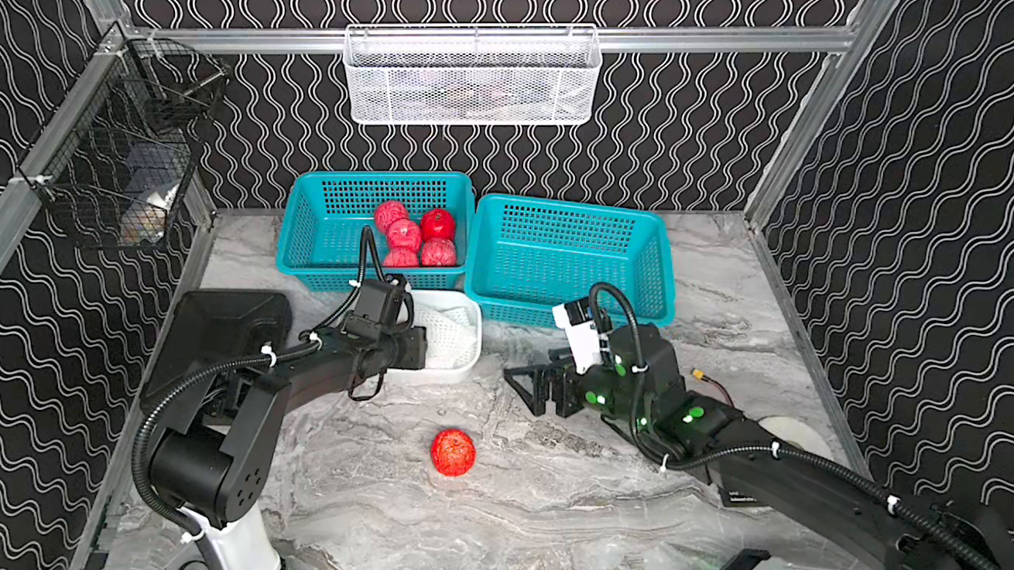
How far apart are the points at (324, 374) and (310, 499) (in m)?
0.33
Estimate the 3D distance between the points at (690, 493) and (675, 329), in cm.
29.5
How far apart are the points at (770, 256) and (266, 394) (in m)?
1.12
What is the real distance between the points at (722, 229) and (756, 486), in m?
0.78
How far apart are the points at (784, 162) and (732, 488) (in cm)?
79.4
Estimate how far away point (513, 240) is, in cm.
115.4
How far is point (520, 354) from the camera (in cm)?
101.2
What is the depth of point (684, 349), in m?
1.02
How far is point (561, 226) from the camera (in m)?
1.12
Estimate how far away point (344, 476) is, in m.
0.88
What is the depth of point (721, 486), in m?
0.58
